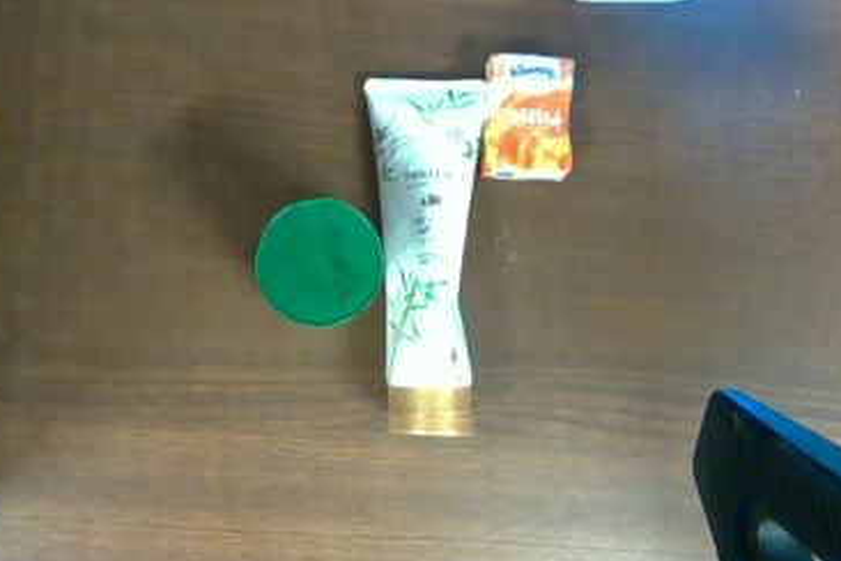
**Question:** How far past the fingertips, in the pointing direction, is the packet located at (529,79)?
**Answer:** 36.7 centimetres

**Question:** How far do I shift left or right to line up with the packet located at (529,79)?
**Answer:** right 11.8 centimetres

